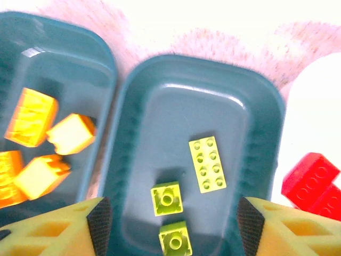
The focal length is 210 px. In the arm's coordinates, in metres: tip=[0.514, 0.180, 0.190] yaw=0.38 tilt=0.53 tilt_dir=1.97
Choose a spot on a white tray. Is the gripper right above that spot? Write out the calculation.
White tray: at (315, 107)
Where the gripper would land: (175, 167)
Offset right in the picture ~ 0.174 m
Offset up in the picture ~ 0.073 m
Picture right, in the arm's axes = (cos(yaw), sin(yaw)) = (cos(0.38), sin(0.38)) = (0.929, 0.371)
Picture up, in the arm's axes = (-sin(yaw), cos(yaw)) = (-0.371, 0.929)
Move = offset right * picture right + offset up * picture up = 0.174 * (0.929, 0.371) + 0.073 * (-0.371, 0.929) = (0.135, 0.132) m
Goal = tip + move = (0.514, 0.180) + (0.135, 0.132) = (0.649, 0.312) m
Length of the move = sqrt(0.135**2 + 0.132**2) = 0.189 m
Lined up (within 0.02 m)? 0.189 >= 0.02, so no
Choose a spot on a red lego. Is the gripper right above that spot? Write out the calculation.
Red lego: at (312, 178)
Where the gripper would land: (175, 167)
Offset right in the picture ~ 0.154 m
Offset up in the picture ~ -0.012 m
Picture right, in the arm's axes = (cos(yaw), sin(yaw)) = (cos(0.38), sin(0.38)) = (0.929, 0.371)
Picture up, in the arm's axes = (-sin(yaw), cos(yaw)) = (-0.371, 0.929)
Move = offset right * picture right + offset up * picture up = 0.154 * (0.929, 0.371) + (-0.012) * (-0.371, 0.929) = (0.148, 0.046) m
Goal = tip + move = (0.514, 0.180) + (0.148, 0.046) = (0.662, 0.226) m
Length of the move = sqrt(0.148**2 + 0.046**2) = 0.155 m
Lined up (within 0.02 m)? 0.155 >= 0.02, so no
